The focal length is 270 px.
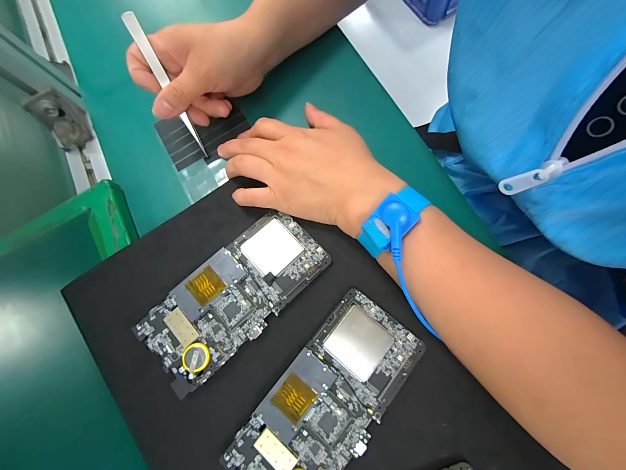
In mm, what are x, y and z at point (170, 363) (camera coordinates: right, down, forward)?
(-110, 99, 210)

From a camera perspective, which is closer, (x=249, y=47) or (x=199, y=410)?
(x=199, y=410)

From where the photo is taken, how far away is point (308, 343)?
21.6 centimetres

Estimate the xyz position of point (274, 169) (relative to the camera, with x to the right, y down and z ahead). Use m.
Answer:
(-0.032, -0.055, 0.228)

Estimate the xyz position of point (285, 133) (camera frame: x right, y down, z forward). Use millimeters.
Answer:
(-24, -90, 238)

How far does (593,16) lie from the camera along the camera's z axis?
147mm

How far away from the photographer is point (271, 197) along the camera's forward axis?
0.232 metres

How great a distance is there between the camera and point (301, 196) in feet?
0.736

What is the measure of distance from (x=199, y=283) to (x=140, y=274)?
0.055m

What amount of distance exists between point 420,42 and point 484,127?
1.191 meters

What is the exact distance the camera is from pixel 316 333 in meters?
0.216

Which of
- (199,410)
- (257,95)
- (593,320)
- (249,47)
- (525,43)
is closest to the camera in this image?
(593,320)

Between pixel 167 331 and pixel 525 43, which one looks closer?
pixel 525 43

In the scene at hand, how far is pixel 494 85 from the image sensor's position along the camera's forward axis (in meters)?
0.196

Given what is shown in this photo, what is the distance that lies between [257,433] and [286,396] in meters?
0.031

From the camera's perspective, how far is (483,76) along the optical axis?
0.661 ft

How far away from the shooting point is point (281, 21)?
24.8cm

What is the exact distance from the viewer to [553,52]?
16.4 centimetres

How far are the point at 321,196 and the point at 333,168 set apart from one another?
0.078 feet

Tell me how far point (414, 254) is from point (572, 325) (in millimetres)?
87

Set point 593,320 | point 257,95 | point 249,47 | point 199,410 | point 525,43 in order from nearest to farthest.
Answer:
point 593,320 < point 525,43 < point 199,410 < point 249,47 < point 257,95

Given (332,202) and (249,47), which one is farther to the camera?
(249,47)

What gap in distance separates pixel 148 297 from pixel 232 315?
0.073 meters
